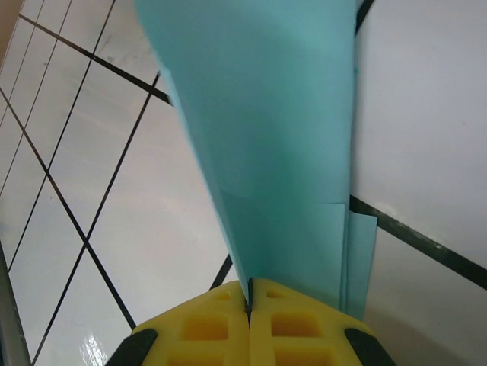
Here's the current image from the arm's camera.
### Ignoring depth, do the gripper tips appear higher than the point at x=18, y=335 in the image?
Yes.

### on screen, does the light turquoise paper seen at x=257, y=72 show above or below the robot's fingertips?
Above.

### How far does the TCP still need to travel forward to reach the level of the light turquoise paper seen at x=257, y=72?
4.9 centimeters.

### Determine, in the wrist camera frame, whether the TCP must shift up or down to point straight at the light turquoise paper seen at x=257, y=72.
Up.

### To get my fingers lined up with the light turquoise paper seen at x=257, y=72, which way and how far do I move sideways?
Right 0.3 centimeters.

